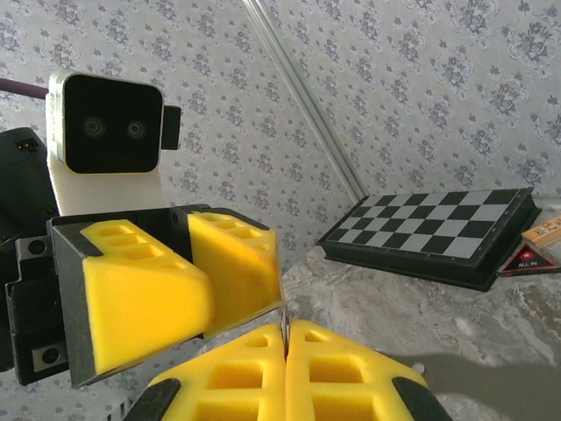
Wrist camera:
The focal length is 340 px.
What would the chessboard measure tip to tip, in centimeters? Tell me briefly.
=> Around 34.9 centimetres long.
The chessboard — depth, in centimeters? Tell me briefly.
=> The camera is 50.2 centimetres from the chessboard.
